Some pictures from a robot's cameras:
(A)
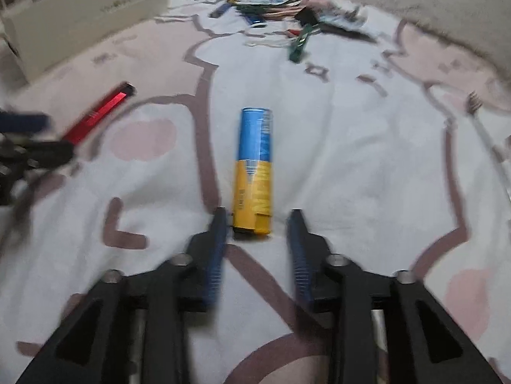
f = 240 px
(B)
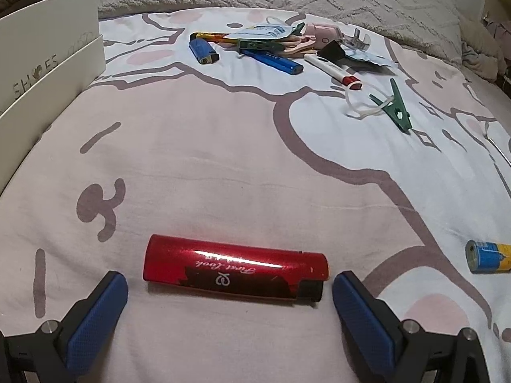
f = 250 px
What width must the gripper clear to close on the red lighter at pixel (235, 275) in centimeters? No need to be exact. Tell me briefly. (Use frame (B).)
2 cm or so.
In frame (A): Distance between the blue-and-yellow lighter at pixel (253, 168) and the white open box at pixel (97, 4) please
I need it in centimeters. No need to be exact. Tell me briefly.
Best guess: 36 cm.
